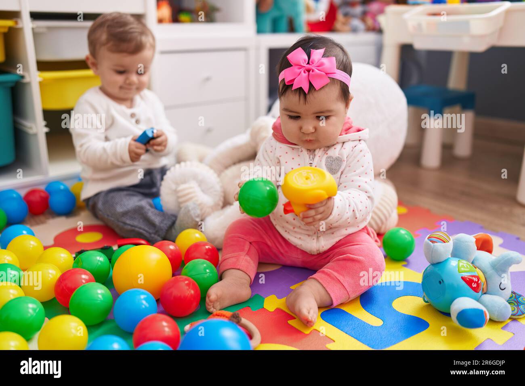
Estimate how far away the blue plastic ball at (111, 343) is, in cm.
81.2
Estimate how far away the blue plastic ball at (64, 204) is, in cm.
156.1
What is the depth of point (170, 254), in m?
1.165
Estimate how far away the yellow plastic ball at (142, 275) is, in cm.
103.7
